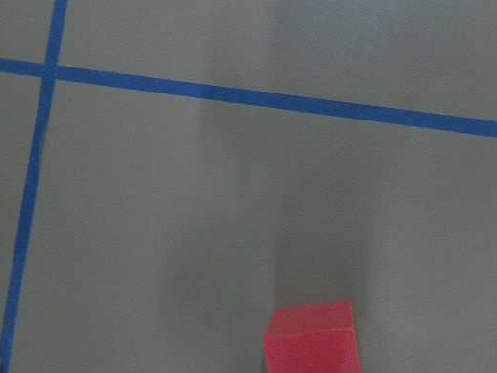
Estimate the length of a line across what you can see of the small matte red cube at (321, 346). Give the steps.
True size ≈ 4.6 cm
Opposite edges: (265, 353), (356, 343)
Size in the image = √((356 − 265)² + (353 − 343)²) = 92 px
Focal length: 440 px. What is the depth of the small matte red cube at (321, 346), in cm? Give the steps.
Depth = focal length × true size ÷ size in the image = 440 × 4.6 ÷ 92 = 22.0 cm
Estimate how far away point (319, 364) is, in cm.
21.9
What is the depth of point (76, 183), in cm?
28.9
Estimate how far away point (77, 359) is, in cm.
28.7
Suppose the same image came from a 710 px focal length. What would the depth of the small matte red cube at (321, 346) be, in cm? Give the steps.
Depth = focal length × true size ÷ size in the image = 710 × 4.6 ÷ 92 = 35.5 cm
